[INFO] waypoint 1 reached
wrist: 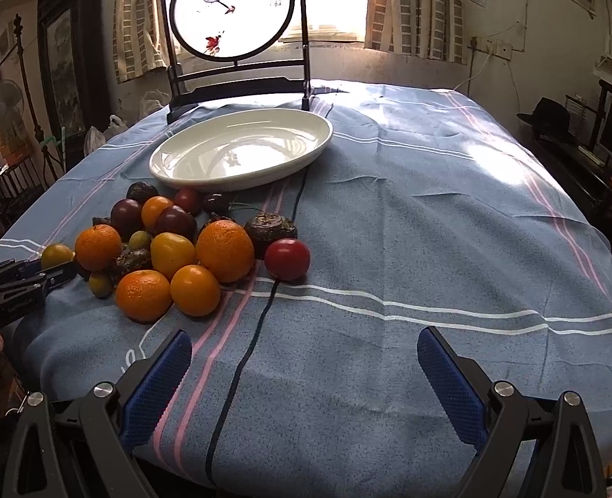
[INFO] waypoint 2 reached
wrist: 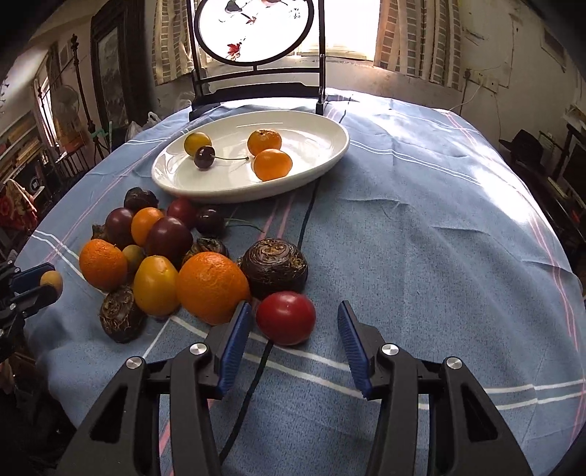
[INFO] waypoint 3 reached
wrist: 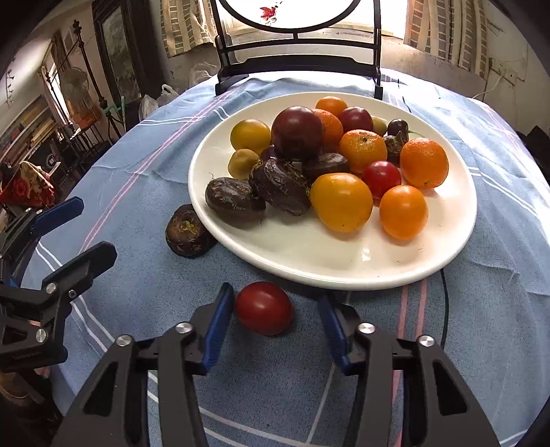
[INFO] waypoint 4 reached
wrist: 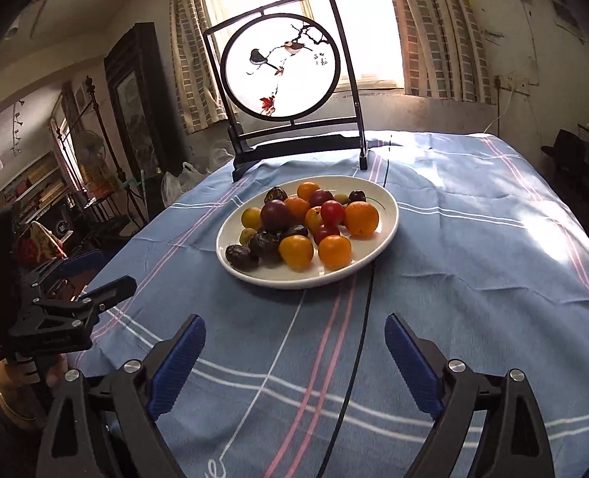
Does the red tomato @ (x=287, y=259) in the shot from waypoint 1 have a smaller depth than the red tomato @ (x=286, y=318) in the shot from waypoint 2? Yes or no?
no
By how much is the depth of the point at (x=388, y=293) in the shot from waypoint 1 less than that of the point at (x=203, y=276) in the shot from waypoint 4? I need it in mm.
135 millimetres
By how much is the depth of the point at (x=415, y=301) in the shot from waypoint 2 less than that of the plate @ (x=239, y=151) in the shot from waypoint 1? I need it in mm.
241 millimetres
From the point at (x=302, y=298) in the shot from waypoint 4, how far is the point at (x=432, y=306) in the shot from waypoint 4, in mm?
roughly 137 millimetres
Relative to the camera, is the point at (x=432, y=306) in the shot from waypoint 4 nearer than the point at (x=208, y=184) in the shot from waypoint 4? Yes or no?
yes
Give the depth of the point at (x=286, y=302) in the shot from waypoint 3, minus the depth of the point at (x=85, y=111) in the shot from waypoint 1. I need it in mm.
-1032 millimetres
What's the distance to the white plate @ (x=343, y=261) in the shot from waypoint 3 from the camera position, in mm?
roughly 126 millimetres
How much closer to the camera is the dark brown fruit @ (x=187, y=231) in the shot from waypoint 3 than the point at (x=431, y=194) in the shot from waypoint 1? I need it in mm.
132 millimetres
